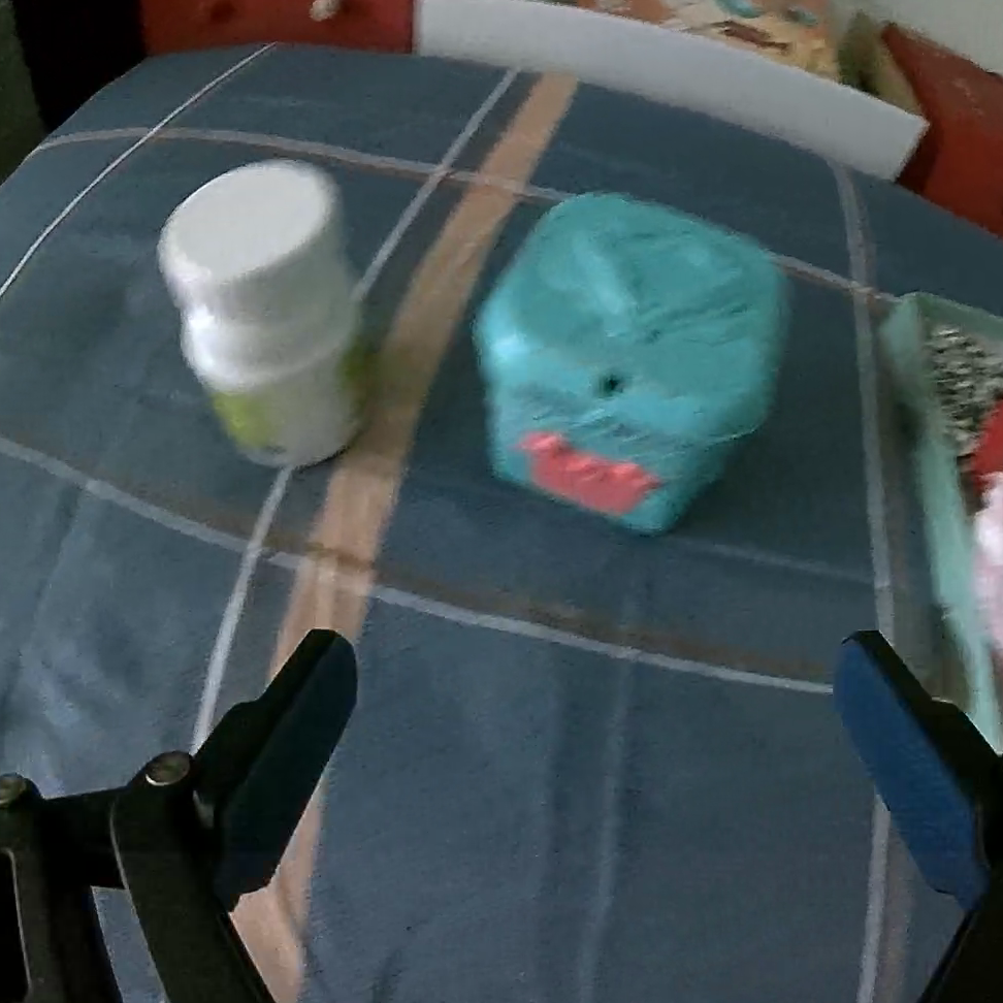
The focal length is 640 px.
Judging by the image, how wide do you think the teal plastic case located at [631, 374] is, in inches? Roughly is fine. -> It's about 3 in across.
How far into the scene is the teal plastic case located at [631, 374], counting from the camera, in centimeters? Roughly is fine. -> Depth: 16 cm.
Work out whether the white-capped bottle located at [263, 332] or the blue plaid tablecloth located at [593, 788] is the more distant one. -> The blue plaid tablecloth is further away.
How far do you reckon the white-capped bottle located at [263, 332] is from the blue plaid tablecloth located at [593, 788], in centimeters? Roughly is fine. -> About 16 cm.
